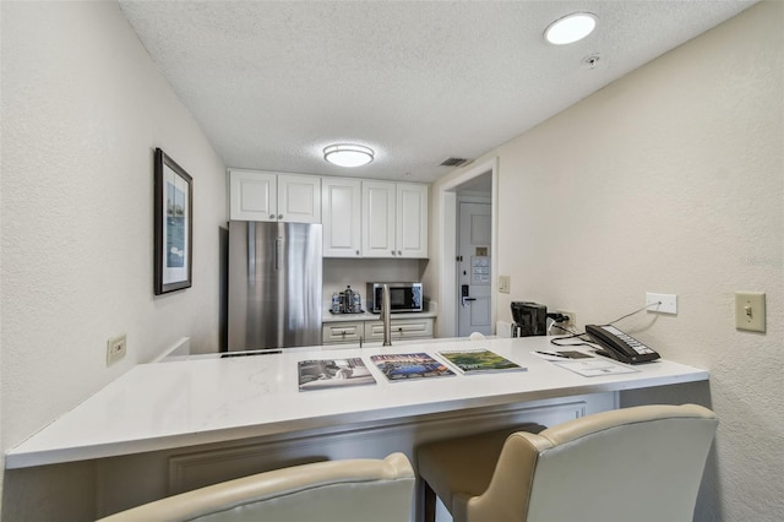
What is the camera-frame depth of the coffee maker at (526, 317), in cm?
186.8
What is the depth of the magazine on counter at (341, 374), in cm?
109.8
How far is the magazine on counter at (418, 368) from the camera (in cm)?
118.3
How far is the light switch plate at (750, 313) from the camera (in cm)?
108.8
